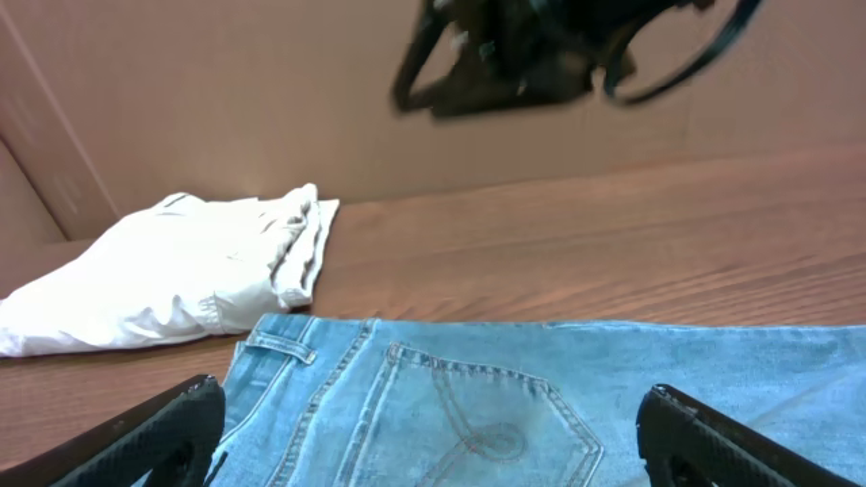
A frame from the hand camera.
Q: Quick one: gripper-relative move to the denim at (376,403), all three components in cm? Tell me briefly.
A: Roughly 4.2 centimetres left, 16.8 centimetres down and 16.1 centimetres forward.
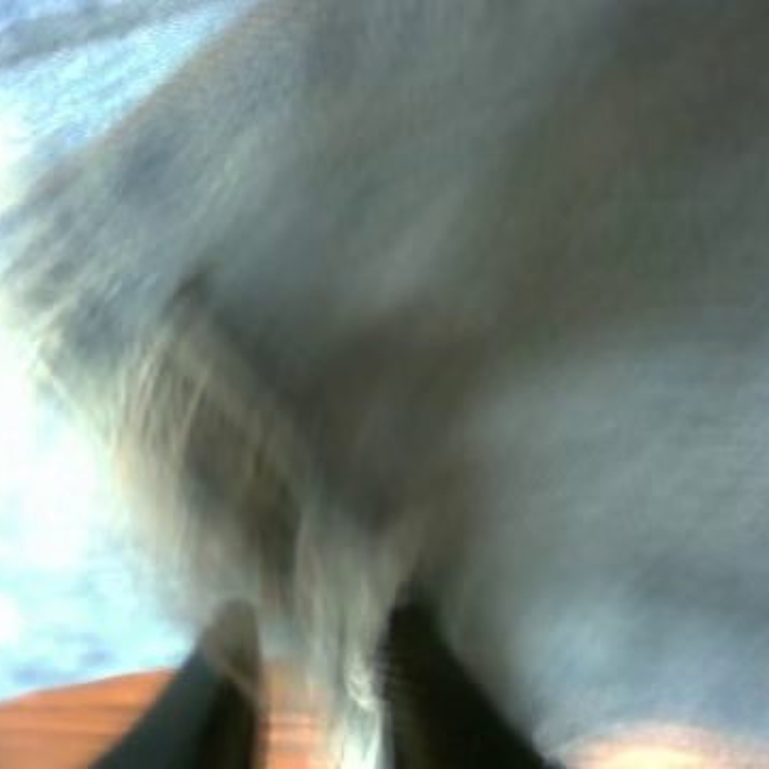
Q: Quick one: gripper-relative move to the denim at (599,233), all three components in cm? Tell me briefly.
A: Roughly 5.4 centimetres right, 4.1 centimetres up and 6.3 centimetres forward.
